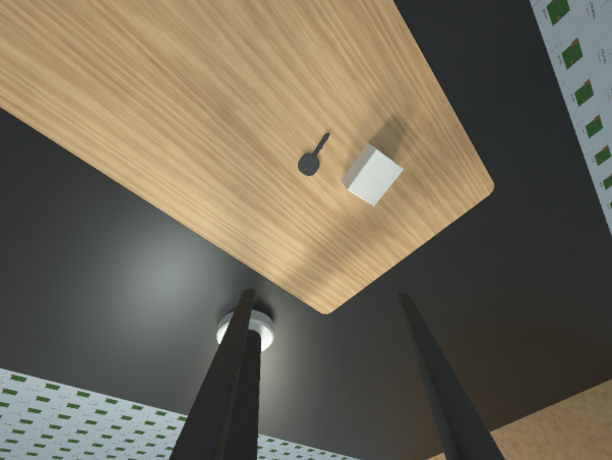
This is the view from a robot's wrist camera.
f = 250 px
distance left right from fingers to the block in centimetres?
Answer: right 5.8
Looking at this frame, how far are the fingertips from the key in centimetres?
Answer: 20.1
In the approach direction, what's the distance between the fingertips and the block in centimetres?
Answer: 18.0
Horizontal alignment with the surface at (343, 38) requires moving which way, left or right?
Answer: right
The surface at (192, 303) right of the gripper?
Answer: No
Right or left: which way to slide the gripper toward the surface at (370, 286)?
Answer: right
